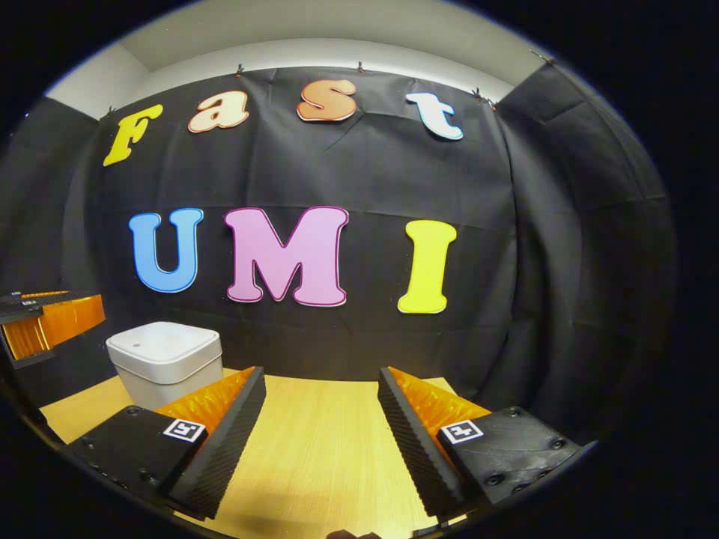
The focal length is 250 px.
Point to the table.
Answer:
(312,457)

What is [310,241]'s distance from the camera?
607 mm

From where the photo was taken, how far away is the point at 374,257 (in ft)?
2.096

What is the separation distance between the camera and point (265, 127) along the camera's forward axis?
0.571 metres

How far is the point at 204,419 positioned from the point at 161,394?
1.123 feet

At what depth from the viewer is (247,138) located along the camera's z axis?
1.859 ft

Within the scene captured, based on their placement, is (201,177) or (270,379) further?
(270,379)

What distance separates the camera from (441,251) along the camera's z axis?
0.665 meters

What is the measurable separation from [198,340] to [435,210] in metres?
0.693

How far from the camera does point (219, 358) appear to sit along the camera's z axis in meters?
0.380

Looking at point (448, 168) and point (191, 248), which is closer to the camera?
point (191, 248)

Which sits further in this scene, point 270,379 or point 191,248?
point 270,379

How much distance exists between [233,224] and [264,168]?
0.205m

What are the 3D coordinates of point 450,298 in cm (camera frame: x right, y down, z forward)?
(28.1, 9.6, 68.8)

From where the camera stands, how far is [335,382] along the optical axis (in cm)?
71.1

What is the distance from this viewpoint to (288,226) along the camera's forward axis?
1.963 feet

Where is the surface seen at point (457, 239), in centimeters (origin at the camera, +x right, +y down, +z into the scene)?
(29.7, -10.0, 67.2)

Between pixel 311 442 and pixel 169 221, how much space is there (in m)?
0.811
